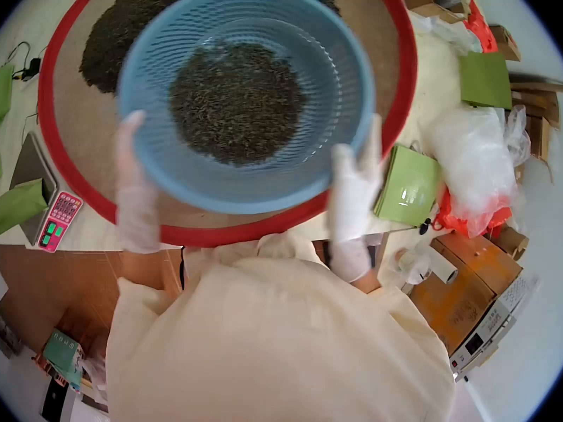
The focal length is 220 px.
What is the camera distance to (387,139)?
0.38m

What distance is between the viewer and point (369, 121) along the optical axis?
0.24 m

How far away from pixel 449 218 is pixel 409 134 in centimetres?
39.2

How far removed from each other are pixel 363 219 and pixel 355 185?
0.04m

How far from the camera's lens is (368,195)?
245 millimetres

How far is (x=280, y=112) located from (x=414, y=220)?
0.61 meters

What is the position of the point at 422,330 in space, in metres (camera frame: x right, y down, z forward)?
(0.172, 0.143, 0.191)

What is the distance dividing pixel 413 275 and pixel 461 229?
1.106 feet

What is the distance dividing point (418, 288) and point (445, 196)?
17.34 inches

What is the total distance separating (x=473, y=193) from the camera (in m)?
0.54

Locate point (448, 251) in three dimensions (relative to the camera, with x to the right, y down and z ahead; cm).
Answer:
(66.4, 15.7, 66.4)

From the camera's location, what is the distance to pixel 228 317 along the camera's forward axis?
207 millimetres

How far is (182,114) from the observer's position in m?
0.29

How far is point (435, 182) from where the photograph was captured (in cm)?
62.0

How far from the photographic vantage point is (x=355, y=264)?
27.8 centimetres

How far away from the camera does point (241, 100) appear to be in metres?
0.30

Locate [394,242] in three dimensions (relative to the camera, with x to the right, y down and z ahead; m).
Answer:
(0.415, 0.115, 0.710)
